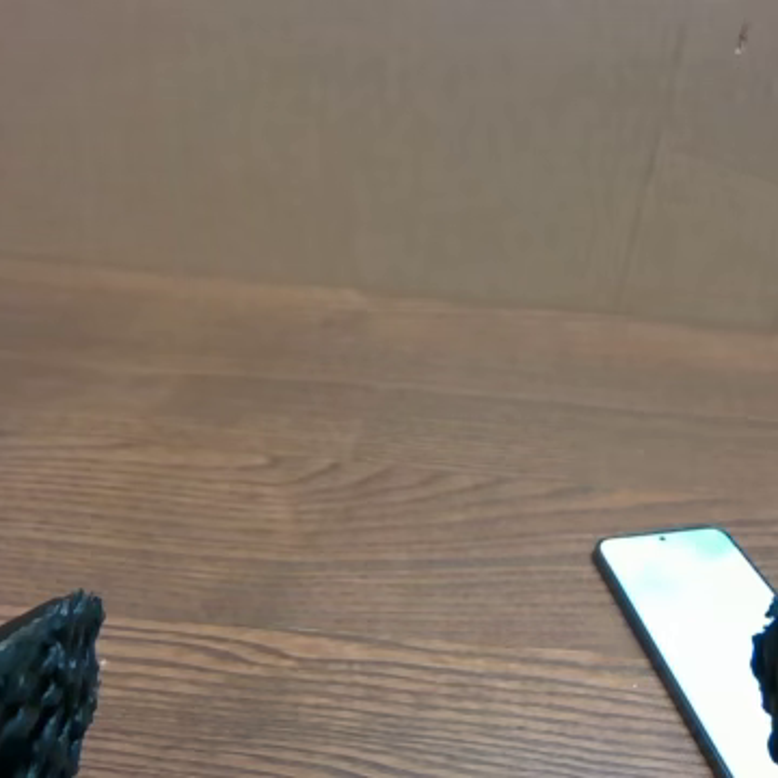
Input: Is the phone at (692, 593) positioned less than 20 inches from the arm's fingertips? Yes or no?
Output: yes
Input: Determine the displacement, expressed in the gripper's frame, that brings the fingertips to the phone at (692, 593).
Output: right by 4.7 inches, then down by 6.2 inches, then forward by 7.2 inches
